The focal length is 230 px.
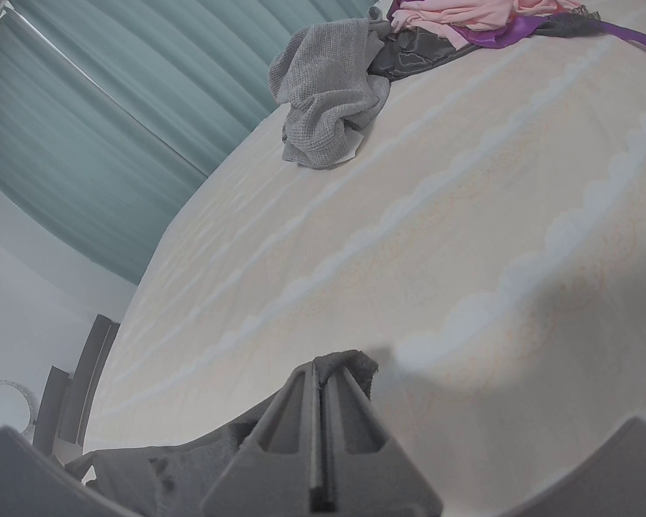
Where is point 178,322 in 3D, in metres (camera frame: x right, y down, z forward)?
(-0.200, 0.092, 0.277)

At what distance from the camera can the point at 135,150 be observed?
116.5cm

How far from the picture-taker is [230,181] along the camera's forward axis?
54.6 centimetres

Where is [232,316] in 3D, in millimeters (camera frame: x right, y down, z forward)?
(-82, 54, 197)

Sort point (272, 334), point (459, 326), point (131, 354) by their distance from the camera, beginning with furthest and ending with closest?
point (131, 354) > point (272, 334) > point (459, 326)

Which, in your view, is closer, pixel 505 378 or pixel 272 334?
pixel 505 378

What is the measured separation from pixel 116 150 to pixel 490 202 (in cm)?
197.2

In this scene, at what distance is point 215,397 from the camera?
0.154 metres

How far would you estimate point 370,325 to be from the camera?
0.370ft

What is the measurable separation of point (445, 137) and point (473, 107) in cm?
4.2

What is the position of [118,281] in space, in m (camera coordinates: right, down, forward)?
(-2.141, 0.264, 1.860)

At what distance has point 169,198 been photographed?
147.7cm

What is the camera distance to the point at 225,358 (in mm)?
172

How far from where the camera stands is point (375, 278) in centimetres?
12.6

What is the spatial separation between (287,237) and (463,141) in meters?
0.162

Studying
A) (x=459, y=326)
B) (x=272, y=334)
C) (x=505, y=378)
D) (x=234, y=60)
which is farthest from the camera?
(x=234, y=60)

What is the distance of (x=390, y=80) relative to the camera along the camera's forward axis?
0.866 ft

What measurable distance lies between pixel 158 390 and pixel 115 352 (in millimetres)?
580

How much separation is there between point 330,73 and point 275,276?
226mm

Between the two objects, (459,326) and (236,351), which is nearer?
(459,326)

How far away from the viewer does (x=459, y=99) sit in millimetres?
156

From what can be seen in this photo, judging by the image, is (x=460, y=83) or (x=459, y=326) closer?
(x=459, y=326)

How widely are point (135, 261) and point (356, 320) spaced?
8.264 ft
